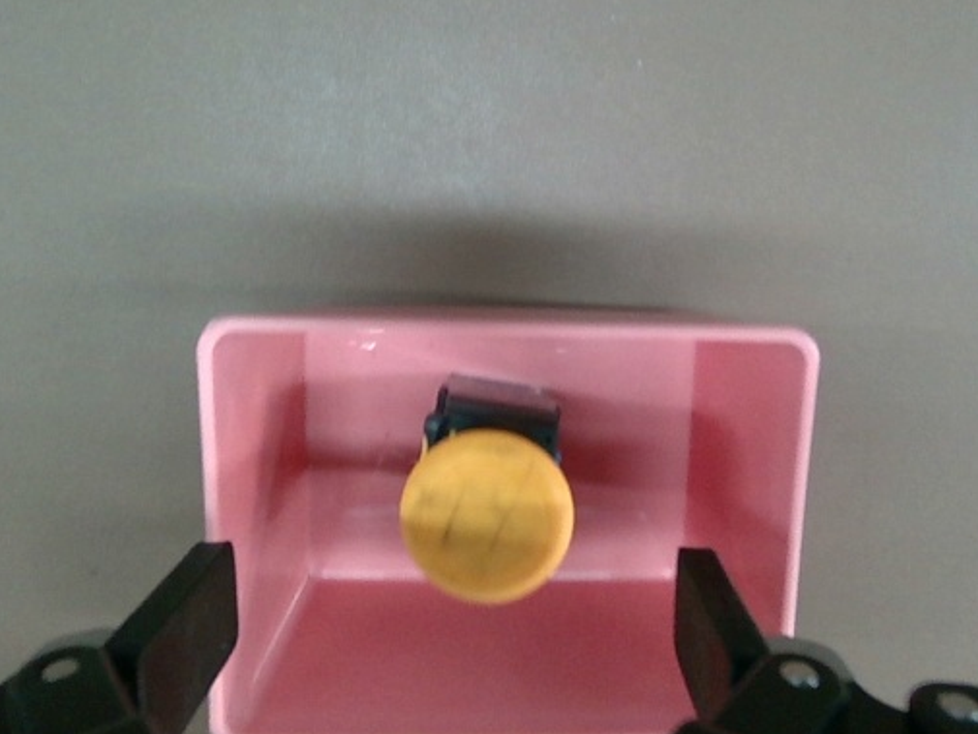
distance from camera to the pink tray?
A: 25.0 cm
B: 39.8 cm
A
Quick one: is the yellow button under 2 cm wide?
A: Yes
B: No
B
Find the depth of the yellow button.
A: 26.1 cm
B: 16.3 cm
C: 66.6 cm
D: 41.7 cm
B
